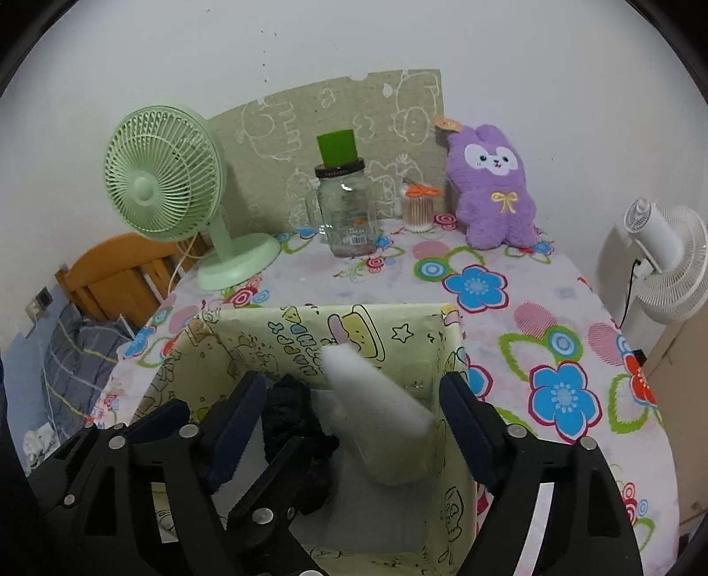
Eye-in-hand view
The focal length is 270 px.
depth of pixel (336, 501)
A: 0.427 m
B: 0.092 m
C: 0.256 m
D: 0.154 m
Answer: D
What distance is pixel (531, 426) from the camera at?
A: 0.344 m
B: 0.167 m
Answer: B
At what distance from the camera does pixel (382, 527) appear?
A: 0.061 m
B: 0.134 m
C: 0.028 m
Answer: B
